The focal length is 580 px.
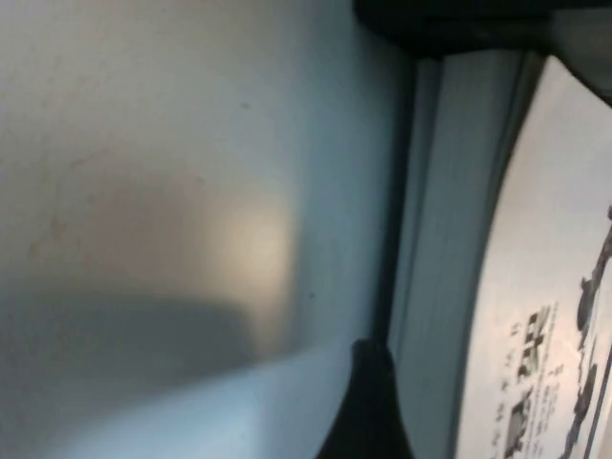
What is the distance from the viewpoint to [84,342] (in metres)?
0.104

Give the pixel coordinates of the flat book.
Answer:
(450, 259)

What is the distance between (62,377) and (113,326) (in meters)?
0.012

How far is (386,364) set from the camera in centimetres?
9.8

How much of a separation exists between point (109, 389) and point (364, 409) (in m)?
0.052

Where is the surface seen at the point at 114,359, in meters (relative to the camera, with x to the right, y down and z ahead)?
(-0.035, 0.023, 0.109)

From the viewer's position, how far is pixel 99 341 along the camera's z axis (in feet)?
0.348

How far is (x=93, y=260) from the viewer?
4.04 inches

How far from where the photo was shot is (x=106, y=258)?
0.104 m

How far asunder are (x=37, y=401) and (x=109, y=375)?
0.044 feet

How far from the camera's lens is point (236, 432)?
138 mm

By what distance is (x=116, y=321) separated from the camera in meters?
0.108

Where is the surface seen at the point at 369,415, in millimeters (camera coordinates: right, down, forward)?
(10, 26, 83)

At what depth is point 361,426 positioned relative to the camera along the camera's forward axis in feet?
0.263
